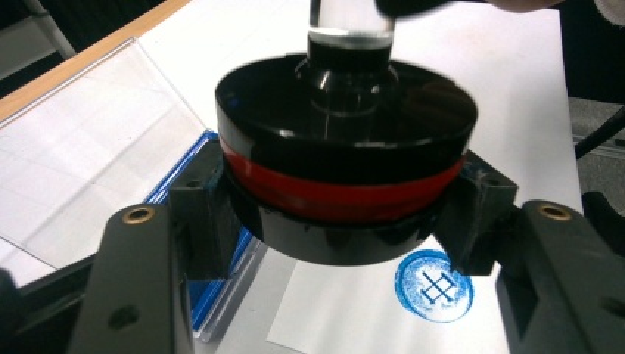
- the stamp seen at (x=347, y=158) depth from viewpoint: 6.2 cm
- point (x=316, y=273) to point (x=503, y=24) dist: 37.6 cm
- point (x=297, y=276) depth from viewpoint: 19.3 cm
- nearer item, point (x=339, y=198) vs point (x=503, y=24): point (x=339, y=198)
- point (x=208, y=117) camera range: 30.2 cm
